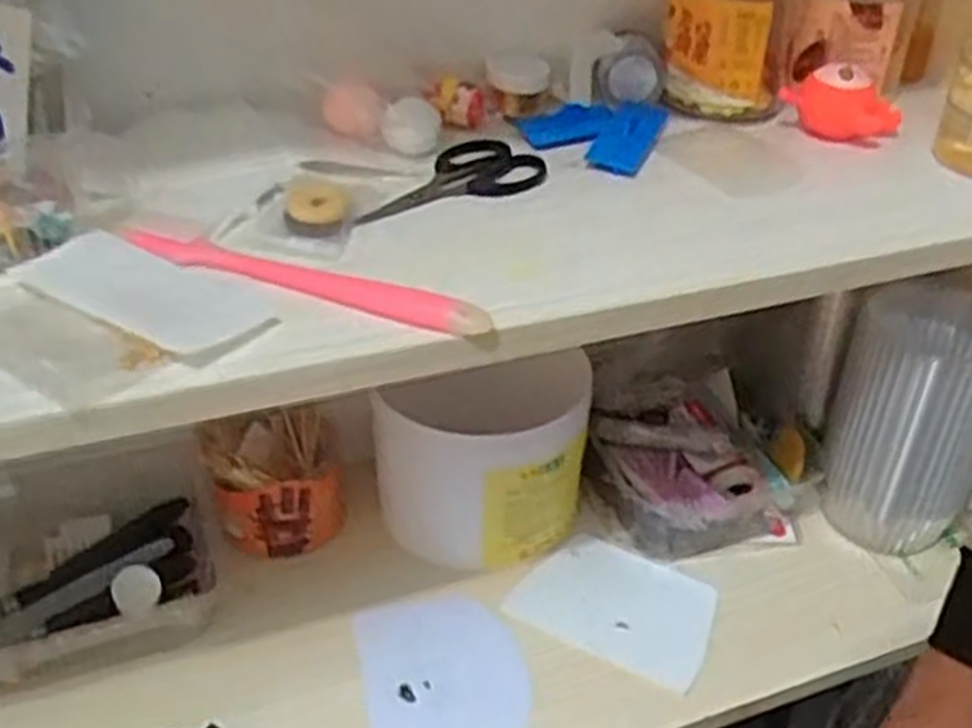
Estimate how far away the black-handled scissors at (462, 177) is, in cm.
53.0
